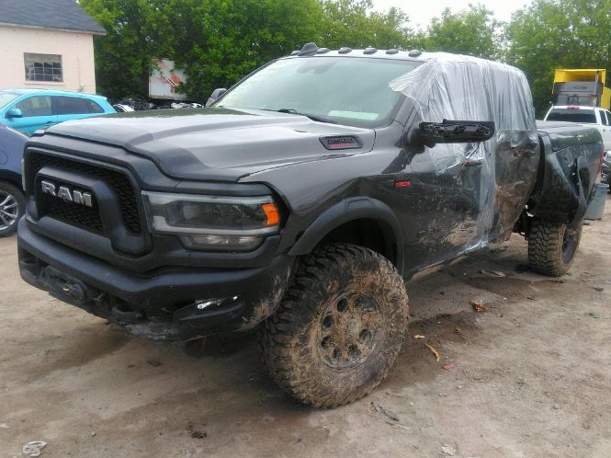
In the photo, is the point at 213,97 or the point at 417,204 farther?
the point at 213,97

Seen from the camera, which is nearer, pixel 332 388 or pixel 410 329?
pixel 332 388

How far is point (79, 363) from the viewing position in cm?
390

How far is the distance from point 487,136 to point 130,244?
7.29 ft

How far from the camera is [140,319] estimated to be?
9.49ft

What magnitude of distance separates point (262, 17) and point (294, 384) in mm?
33299

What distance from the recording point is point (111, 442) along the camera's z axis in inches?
119

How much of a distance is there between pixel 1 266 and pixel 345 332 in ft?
13.5

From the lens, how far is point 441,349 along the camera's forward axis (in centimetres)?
435

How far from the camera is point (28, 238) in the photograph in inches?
138

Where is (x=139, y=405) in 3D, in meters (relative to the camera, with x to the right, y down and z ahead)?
(-0.94, 0.99, 3.41)

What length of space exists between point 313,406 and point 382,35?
4319cm

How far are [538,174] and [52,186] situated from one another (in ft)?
13.6

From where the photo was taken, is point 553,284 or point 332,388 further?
point 553,284

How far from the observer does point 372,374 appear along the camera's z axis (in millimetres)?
3536

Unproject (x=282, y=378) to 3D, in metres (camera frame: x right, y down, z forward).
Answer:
(-0.12, 0.78, 3.14)

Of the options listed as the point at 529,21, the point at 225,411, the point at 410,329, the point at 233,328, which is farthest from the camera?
the point at 529,21

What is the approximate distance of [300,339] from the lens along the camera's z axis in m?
3.09

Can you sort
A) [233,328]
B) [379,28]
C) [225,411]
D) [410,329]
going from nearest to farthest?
[233,328], [225,411], [410,329], [379,28]

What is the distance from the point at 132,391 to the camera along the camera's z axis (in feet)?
11.7

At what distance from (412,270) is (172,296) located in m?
1.75

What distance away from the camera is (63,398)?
346cm

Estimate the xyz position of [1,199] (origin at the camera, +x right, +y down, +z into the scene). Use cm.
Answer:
(-354, -35, 705)
